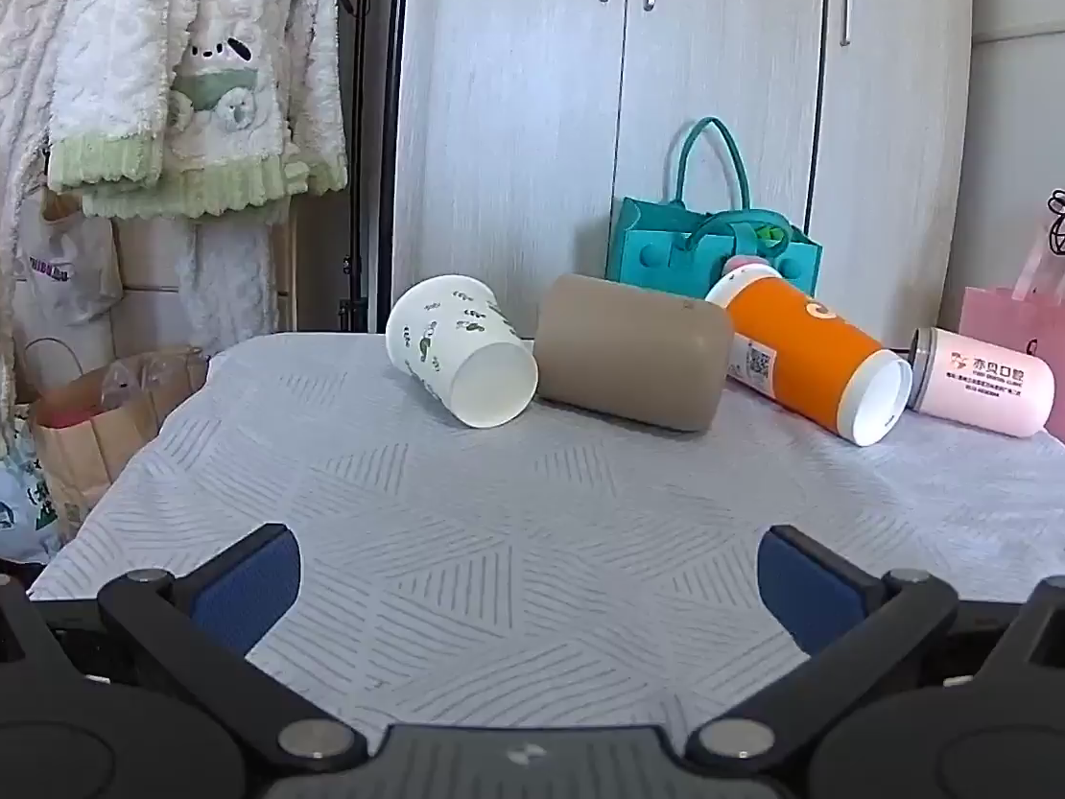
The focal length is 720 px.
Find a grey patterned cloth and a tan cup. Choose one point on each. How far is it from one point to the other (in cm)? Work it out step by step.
Grey patterned cloth: pixel (552, 570), depth ≈ 27.1 cm
Tan cup: pixel (616, 349), depth ≈ 38.9 cm
Difference across the image ≈ 9.7 cm
Depth difference = 38.9 − 27.1 = 11.8 cm
Straight-line distance = √(difference across the image² + depth difference²) = √(9.7² + 11.8²) = 15.3 cm
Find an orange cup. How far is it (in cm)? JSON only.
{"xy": [813, 363], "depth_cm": 41.4}
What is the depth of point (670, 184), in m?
1.117
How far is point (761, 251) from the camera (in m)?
0.953
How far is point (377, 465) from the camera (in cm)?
33.9
